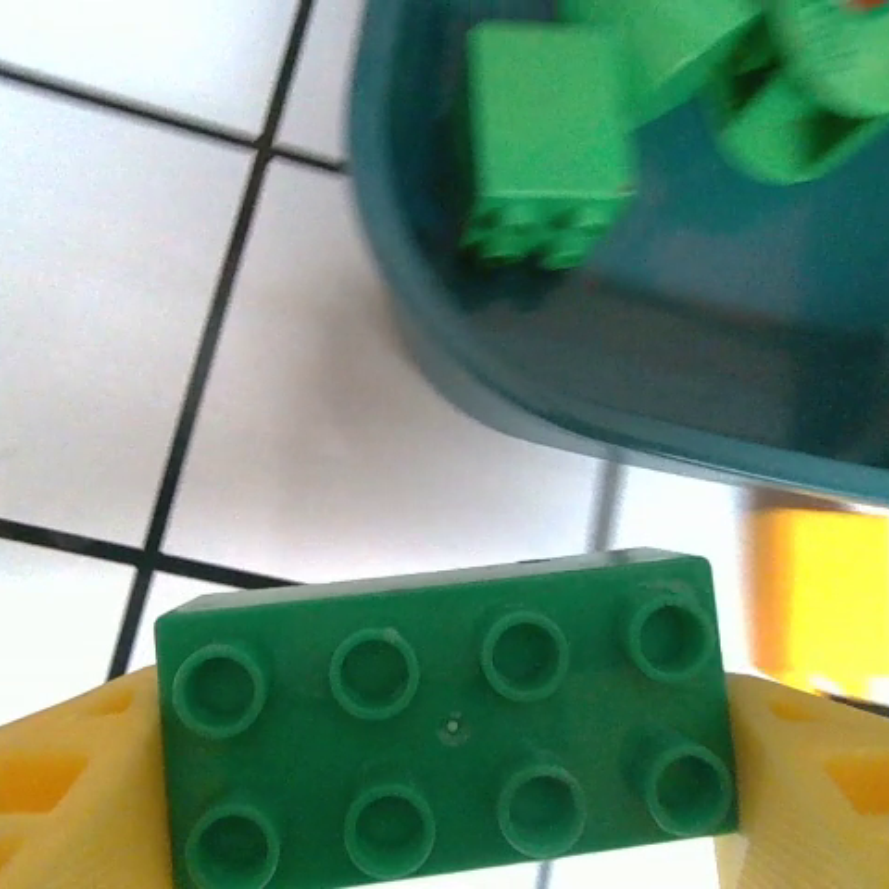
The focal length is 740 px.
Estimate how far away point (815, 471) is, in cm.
11.5
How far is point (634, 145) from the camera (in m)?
0.189
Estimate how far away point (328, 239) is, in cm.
17.5
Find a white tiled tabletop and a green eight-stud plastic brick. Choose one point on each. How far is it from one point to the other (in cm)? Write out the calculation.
White tiled tabletop: at (13, 276), depth ≈ 16.1 cm
Green eight-stud plastic brick: at (443, 741), depth ≈ 7.5 cm
Difference in the image plane ≈ 11.7 cm
Depth difference = 16.1 − 7.5 = 8.6 cm
Total distance = √(difference in the image plane² + depth difference²) = √(11.7² + 8.6²) = 14.5 cm
